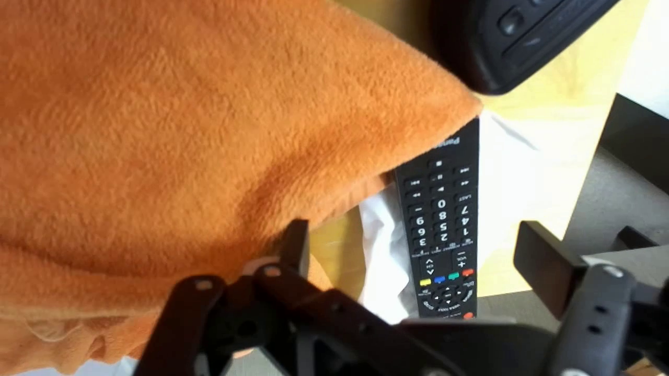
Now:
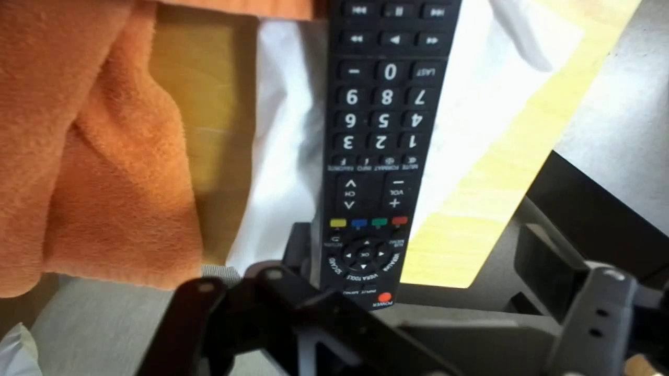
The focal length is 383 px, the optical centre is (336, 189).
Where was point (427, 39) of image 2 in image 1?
[461, 183]
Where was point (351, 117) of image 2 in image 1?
[422, 230]
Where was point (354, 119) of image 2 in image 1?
[423, 231]
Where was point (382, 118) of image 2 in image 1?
[442, 225]
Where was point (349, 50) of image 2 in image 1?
[413, 199]
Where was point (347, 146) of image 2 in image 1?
[422, 244]
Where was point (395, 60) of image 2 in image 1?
[443, 197]
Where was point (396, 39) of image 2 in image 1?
[441, 189]
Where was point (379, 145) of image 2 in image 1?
[443, 239]
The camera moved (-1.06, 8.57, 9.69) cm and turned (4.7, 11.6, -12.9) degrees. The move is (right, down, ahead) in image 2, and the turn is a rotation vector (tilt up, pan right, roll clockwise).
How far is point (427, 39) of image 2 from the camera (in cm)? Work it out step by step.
In image 1: (461, 183)
Lens distortion: small
With the camera's turn undone = (461, 183) rotated by (-4.7, -11.6, 12.9) degrees = (375, 232)
Parallax in y = 232 - 39 = 193 px
Pixels from centre = 232 - 189 = 43 px
Depth = (focal length · move down - pixels from centre · move ahead) / parallax = (383 · 8.57 - 43 · 9.69) / 193 = (3282.31 - 416.67) / 193 = 2865.64 / 193 = 14.8 cm
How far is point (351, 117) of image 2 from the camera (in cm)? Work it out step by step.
In image 1: (422, 230)
Lens distortion: small
With the camera's turn undone = (422, 230) rotated by (-4.7, -11.6, 12.9) degrees = (330, 270)
Parallax in y = 270 - 117 = 153 px
Pixels from centre = 270 - 189 = 81 px
Depth = (focal length · move down - pixels from centre · move ahead) / parallax = (383 · 8.57 - 81 · 9.69) / 153 = (3282.31 - 784.89) / 153 = 2497.42 / 153 = 16.3 cm
